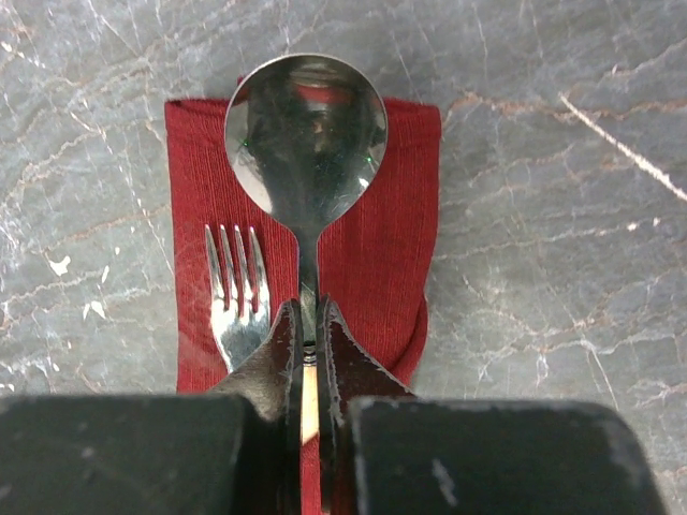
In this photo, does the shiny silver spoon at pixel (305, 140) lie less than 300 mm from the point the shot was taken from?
yes
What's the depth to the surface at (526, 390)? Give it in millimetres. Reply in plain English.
Seen from the camera, the surface at (526, 390) lies at a depth of 181 mm.
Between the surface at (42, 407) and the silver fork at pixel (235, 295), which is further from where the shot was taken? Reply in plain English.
Checking the silver fork at pixel (235, 295) against the surface at (42, 407), the farther from the camera turns out to be the silver fork at pixel (235, 295).
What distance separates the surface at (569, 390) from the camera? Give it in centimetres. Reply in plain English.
The depth of the surface at (569, 390) is 17.9 cm.
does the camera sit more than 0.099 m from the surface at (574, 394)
yes
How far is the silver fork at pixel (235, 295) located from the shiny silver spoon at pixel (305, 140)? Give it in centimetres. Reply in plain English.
The distance from the silver fork at pixel (235, 295) to the shiny silver spoon at pixel (305, 140) is 7.1 cm.
